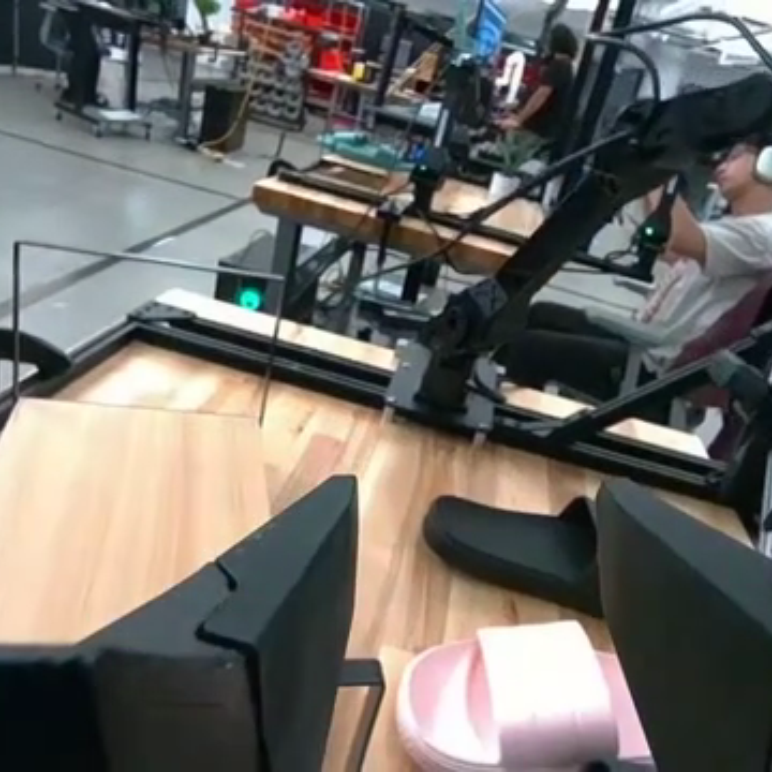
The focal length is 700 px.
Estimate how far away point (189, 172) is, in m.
5.019
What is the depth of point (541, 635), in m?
0.463
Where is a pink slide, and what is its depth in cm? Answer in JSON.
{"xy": [513, 698], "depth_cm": 41.6}
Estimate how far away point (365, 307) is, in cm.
250.4
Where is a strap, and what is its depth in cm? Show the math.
Pixel: (556, 730)
Opposite edges: (492, 707), (604, 679)
Apparent span = √((604 − 492)² + (707 − 679)²) = 115 px
Actual span ≈ 7.1 cm
Distance from the camera = focal length × actual span / apparent span = 700 × 7.1 / 115 = 43.2 cm
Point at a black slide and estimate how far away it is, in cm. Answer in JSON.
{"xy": [528, 550], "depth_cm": 59.1}
